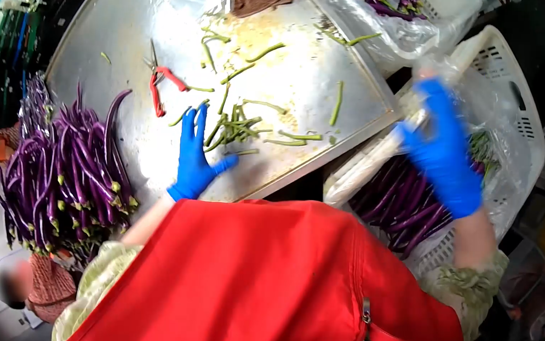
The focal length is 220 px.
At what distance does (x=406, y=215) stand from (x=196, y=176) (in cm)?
56.1

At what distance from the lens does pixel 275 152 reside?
0.448 m

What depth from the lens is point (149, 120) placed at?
50.3cm

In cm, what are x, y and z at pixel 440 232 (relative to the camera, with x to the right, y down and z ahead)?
(47.4, 18.4, 46.8)

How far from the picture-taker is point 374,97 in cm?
38.0

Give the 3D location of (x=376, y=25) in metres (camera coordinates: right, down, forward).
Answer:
(0.216, -0.290, 0.339)

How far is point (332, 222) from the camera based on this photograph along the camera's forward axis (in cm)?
22.1

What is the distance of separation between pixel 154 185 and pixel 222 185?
8.79 inches

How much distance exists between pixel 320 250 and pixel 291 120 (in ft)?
0.977

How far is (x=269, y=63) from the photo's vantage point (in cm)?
41.1

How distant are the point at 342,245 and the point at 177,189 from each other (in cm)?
28.5

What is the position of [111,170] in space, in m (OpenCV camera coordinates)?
(-0.473, 0.009, 0.518)

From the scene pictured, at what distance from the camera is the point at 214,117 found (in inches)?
17.99

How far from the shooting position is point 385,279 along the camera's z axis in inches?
7.41

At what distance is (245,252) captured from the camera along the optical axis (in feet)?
0.522

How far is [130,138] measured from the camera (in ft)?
1.730

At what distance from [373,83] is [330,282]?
0.368 m
